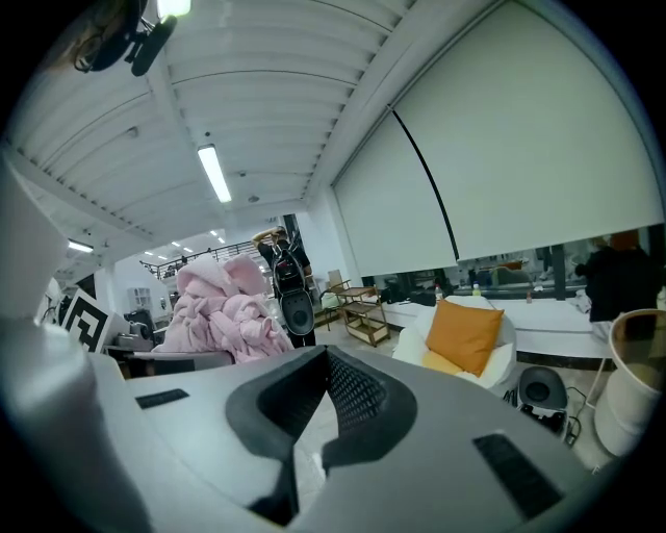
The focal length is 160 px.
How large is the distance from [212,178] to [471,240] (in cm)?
279.3

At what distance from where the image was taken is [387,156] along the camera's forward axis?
153.8cm

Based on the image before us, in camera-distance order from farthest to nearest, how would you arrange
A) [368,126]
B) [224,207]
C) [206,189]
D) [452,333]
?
[224,207]
[206,189]
[368,126]
[452,333]

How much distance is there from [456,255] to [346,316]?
5.885ft

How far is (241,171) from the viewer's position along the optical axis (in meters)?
1.97

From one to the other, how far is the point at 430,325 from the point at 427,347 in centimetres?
17.4

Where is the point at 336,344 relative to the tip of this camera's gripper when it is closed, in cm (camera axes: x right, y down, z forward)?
(6.1, 98.9, 192.3)

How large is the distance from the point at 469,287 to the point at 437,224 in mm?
898

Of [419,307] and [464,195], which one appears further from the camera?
[419,307]

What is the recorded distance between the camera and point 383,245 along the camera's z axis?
79.68 inches

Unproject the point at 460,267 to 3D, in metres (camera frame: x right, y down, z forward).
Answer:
(1.502, -0.012, 1.553)

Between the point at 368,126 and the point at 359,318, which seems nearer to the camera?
the point at 368,126

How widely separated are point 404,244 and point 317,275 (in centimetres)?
273.9

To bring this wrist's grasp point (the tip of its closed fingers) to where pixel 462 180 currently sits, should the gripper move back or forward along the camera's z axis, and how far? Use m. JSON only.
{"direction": "forward", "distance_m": 0.857}

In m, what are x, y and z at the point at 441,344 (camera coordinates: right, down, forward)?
(0.745, 0.520, 0.888)

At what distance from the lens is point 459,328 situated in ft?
2.58

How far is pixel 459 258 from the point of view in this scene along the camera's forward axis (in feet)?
3.88

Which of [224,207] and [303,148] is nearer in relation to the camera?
[303,148]

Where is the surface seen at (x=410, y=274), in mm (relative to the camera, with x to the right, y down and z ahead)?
(1036, 84, 1967)

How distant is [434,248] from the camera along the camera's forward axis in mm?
1386

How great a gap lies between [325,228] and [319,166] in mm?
1154

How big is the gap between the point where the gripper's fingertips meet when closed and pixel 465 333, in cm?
106.3

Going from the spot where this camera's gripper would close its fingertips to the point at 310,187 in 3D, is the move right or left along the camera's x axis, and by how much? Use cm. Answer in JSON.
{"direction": "left", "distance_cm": 44.0}

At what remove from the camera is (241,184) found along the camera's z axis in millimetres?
2258

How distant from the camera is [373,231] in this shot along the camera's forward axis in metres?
2.13

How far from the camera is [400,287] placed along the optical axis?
6.581 feet

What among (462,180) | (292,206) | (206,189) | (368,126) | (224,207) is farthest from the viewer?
(292,206)
